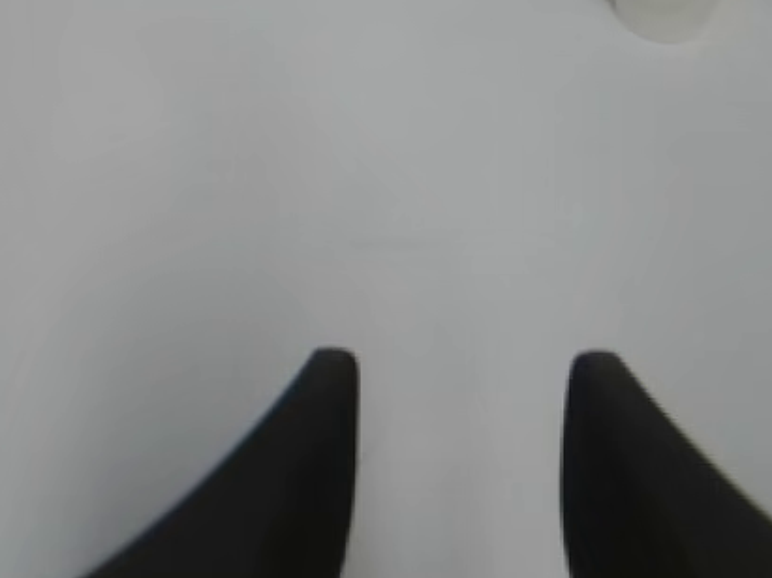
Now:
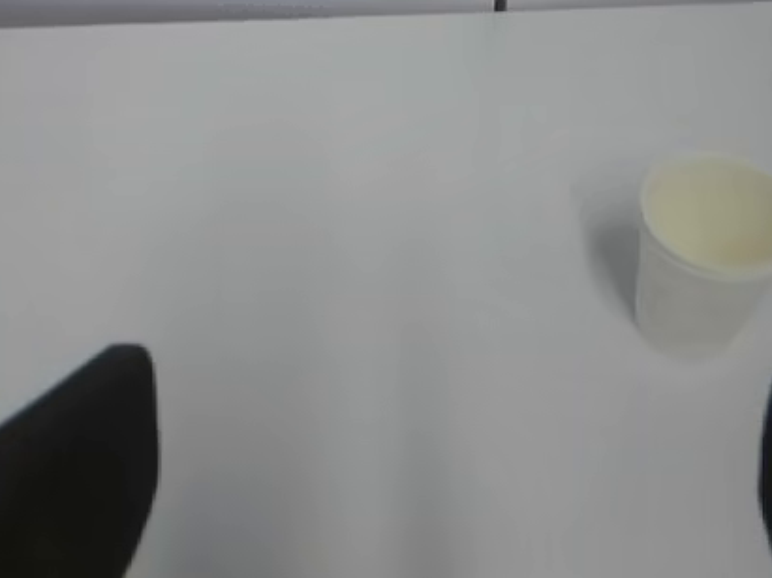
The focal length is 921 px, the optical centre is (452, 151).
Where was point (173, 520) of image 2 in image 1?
[185, 141]
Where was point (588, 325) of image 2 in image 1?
[572, 13]
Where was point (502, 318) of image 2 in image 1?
[491, 4]
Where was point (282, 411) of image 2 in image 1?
[284, 66]
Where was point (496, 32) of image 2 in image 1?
out of view
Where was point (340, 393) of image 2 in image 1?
[339, 54]
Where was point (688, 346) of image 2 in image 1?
[664, 27]
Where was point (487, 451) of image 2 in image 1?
[475, 102]
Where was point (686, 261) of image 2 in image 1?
out of view
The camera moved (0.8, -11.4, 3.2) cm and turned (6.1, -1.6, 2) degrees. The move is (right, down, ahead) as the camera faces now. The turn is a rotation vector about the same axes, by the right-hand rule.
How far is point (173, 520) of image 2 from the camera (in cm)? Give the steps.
In image 1: (185, 141)
Lens distortion: small
With the camera's turn undone = (185, 141) rotated by (-6.1, 1.6, -2) degrees = (213, 248)
Parallax in y = 248 − 520 = -272 px
Pixels from centre = 248 − 151 = 97 px
Depth = (focal length × move down − pixels from centre × move ahead) / parallax = (921 × (-11.4) − 97 × 3.2) / (-272) = (-10499.4 − 310.4) / (-272) = -10809.8 / (-272) = 39.7 cm
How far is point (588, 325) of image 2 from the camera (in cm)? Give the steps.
In image 1: (572, 13)
Lens distortion: small
With the camera's turn undone = (572, 13) rotated by (-6.1, 1.6, -2) degrees = (594, 107)
Parallax in y = 107 − 325 = -218 px
Pixels from centre = 107 − 151 = -44 px
Depth = (focal length × move down − pixels from centre × move ahead) / parallax = (921 × (-11.4) − (-44) × 3.2) / (-218) = (-10499.4 − (-140.8)) / (-218) = -10358.6 / (-218) = 47.5 cm
